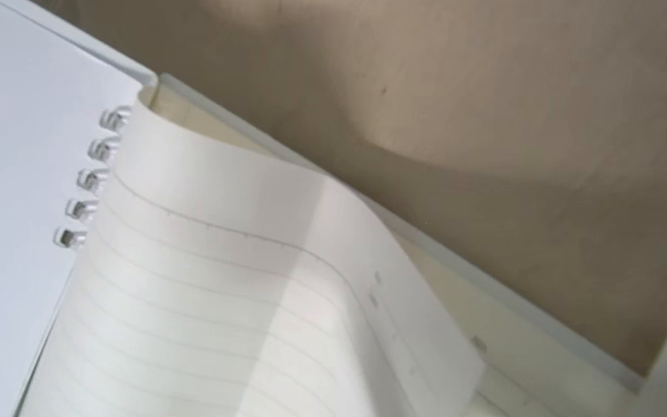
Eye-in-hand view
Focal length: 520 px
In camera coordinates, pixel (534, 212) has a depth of 11.5 cm.
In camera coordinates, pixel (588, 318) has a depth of 11.0 cm.
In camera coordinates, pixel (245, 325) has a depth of 12.9 cm.
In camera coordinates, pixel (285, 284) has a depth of 12.6 cm.
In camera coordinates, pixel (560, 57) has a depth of 11.0 cm.
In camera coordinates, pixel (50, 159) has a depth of 13.9 cm.
